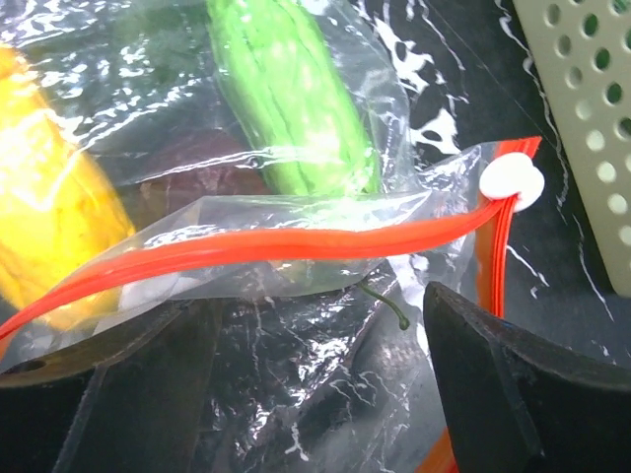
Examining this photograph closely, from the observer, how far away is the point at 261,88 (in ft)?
0.48

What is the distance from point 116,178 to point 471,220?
5.18 inches

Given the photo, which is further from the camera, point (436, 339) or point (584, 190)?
point (584, 190)

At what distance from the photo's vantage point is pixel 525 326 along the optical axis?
0.635ft

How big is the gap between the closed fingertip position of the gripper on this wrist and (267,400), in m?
0.06

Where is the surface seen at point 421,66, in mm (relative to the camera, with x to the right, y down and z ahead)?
(50, -81, 201)

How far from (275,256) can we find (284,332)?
3.54 inches

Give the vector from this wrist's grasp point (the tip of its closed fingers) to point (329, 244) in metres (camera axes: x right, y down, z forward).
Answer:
(0.001, -0.017, -0.053)

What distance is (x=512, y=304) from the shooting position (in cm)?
19.4

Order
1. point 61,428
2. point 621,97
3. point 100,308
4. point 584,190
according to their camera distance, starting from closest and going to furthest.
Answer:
point 61,428, point 100,308, point 621,97, point 584,190

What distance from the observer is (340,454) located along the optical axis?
0.17 metres

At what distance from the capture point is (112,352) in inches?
3.31

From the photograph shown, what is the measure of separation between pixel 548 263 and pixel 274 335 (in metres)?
0.13

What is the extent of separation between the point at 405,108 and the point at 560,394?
0.519ft

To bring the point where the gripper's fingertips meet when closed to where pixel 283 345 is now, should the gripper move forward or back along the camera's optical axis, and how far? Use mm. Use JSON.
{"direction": "forward", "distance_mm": 27}

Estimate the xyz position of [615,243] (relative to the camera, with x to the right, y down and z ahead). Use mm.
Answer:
(137, 3, 189)

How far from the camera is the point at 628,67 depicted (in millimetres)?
158

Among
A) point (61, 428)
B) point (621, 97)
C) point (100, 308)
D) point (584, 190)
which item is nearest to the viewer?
point (61, 428)

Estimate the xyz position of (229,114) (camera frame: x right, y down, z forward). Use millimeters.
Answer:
(-35, -50, 176)

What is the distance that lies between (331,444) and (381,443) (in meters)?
0.02

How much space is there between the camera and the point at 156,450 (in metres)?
0.10

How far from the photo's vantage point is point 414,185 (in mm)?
191

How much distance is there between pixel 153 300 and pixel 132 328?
0.01 metres

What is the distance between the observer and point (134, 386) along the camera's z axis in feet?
0.28

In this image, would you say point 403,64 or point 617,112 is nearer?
point 617,112

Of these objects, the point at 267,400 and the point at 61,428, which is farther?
the point at 267,400

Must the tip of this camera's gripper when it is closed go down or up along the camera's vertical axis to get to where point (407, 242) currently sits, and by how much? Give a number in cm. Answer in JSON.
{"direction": "up", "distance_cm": 1.8}
